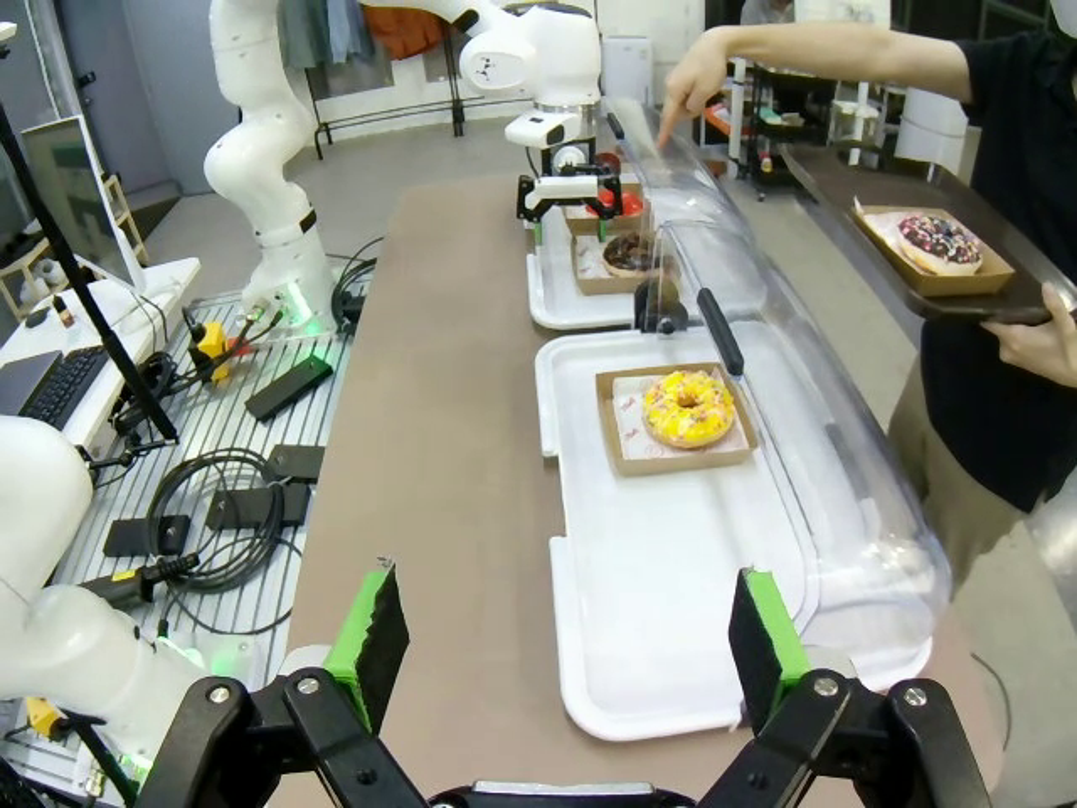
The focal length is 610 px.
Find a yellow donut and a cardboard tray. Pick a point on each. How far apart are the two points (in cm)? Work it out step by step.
Yellow donut: at (690, 413), depth ≈ 59.9 cm
Cardboard tray: at (682, 458), depth ≈ 57.2 cm
Offset across the image ≈ 4.6 cm
Depth offset = 59.9 − 57.2 = 2.7 cm
Distance = √(offset across the image² + depth offset²) = √(4.6² + 2.7²) = 5.3 cm
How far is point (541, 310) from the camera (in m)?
0.757
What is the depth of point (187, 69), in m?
3.116
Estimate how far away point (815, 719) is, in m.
0.089
